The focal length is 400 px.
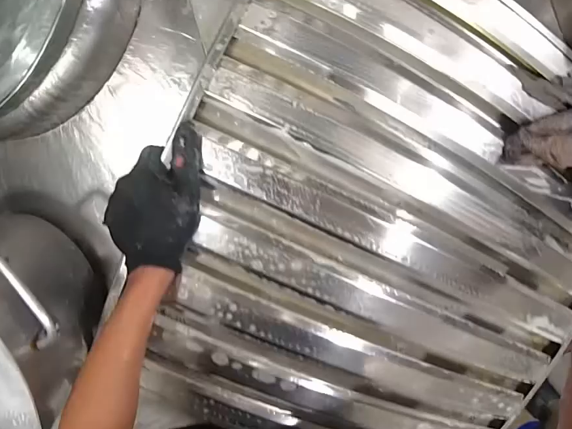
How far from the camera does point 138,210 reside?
1.221ft

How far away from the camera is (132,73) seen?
44.7 cm

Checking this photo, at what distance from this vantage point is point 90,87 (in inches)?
16.63

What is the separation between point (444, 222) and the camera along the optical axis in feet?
1.437

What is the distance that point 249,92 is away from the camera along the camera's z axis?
394 mm

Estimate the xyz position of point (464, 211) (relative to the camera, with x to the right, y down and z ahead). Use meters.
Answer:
(0.210, -0.003, 0.439)

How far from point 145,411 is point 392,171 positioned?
1.558 ft

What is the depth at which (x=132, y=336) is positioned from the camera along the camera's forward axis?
355 mm

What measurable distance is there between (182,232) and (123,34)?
0.825 feet

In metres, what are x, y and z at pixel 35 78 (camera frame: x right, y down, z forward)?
(-0.250, -0.136, 0.328)

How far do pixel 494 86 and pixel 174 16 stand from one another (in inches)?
15.27

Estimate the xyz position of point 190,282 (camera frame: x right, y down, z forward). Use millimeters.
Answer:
(-107, 77, 438)

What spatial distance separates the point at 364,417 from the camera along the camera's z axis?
0.506 m

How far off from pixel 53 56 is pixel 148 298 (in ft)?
0.866

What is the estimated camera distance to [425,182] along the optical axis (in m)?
0.430

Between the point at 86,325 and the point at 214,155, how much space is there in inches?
10.92

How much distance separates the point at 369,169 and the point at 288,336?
0.211m

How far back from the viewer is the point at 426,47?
1.252 feet
